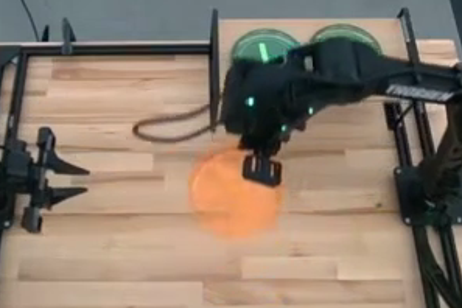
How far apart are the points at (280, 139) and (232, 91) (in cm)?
13.6
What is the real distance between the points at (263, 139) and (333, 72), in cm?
17.6
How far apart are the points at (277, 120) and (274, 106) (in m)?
0.053
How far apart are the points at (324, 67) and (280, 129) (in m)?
0.132
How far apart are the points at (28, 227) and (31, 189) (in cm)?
7.3
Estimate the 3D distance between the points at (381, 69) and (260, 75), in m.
0.146
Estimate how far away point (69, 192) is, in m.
0.850
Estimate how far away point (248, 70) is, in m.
0.596
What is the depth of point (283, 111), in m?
0.656
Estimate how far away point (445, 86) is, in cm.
61.2
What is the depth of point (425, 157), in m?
0.917
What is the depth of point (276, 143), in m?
0.728
